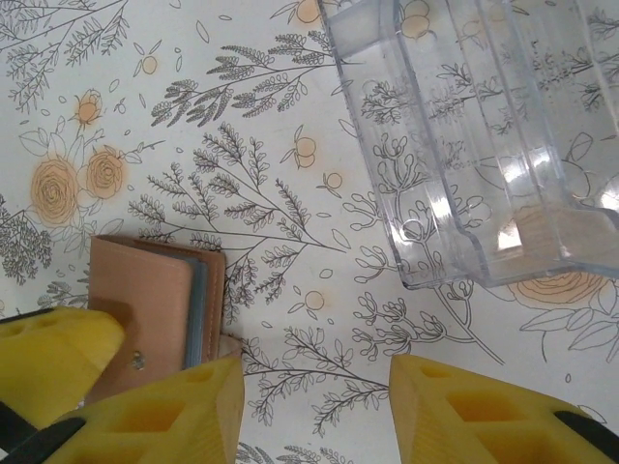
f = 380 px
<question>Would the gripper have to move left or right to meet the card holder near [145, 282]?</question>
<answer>left</answer>
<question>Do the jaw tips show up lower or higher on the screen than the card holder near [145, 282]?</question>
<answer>lower</answer>
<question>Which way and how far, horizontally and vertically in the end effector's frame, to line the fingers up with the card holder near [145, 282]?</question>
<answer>left 0.077 m, down 0.022 m</answer>
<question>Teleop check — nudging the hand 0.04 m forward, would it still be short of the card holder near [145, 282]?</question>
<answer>yep</answer>
